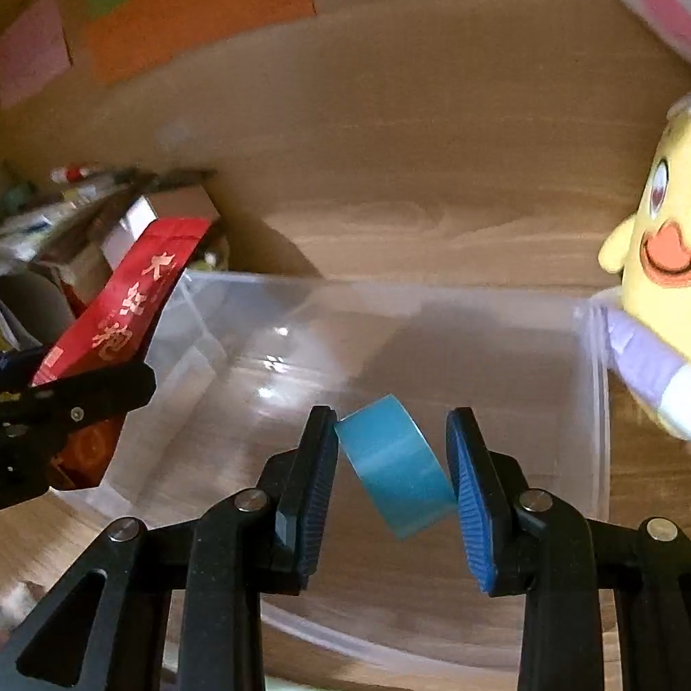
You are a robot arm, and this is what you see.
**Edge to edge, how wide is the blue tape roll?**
1.9 cm

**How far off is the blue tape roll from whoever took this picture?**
10.1 cm

